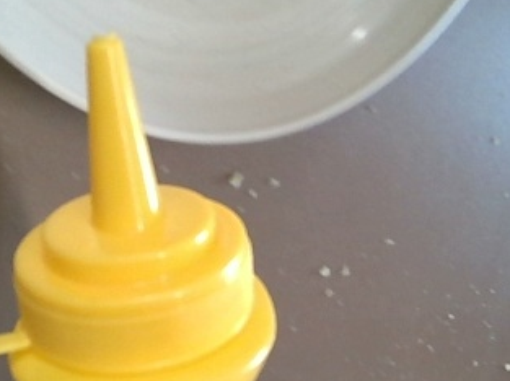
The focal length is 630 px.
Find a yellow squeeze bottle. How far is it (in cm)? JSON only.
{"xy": [147, 319], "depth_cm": 9.6}
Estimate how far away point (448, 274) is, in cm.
34.3
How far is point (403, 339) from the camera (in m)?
0.350
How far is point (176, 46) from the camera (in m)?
0.189
